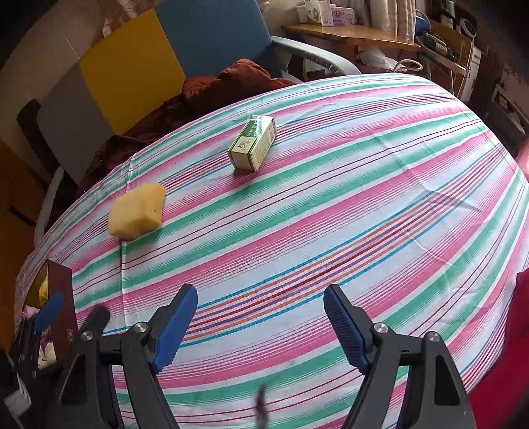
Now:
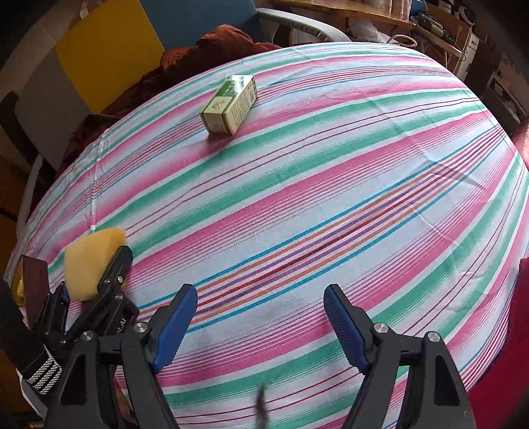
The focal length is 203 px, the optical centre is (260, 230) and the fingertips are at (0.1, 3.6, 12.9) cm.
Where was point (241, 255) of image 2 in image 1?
[263, 275]
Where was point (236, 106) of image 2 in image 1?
[259, 146]
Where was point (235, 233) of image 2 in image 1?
[259, 257]
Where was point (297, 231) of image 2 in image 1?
[309, 256]
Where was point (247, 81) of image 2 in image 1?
[268, 123]
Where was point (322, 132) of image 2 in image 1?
[332, 170]
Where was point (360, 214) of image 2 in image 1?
[363, 242]
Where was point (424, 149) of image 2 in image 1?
[423, 180]
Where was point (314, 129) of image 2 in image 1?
[325, 167]
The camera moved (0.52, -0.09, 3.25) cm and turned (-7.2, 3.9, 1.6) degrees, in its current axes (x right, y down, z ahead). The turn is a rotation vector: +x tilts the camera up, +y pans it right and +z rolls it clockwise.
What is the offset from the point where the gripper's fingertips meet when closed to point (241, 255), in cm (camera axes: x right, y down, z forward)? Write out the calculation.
Match in image 1: (263, 275)
Lens distortion: small
With the camera's turn undone = (263, 275) rotated by (7.2, -3.9, -1.6) degrees = (250, 249)
Shift in x = 250 - 241 = 9 px, too small to triangulate
Estimated depth ≈ 14.8 cm
Right of the camera = (x - centre x) * depth / focal length = (241 - 260) * 14.8 / 203 = -1.4 cm
Down from the camera = (y - centre y) * depth / focal length = (255 - 230) * 14.8 / 203 = 1.8 cm
Offset = (right, down, depth) - fingertips = (-1.4, 1.8, 14.8) - (0.1, 3.6, 12.9) = (-1.5, -1.8, 1.9) cm
Would closing now pinch that exact spot? no
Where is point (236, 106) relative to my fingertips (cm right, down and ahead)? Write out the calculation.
Match in image 1: (259, 146)
Lens distortion: too large to triangulate
Estimated depth ≈ 17.1 cm
Right of the camera ≈ -2.3 cm
Down from the camera ≈ -12.1 cm
Offset = (right, down, depth) - fingertips = (-2.3, -12.1, 17.1) - (0.1, 3.6, 12.9) = (-2.4, -15.7, 4.2) cm
Would closing now pinch that exact spot? no
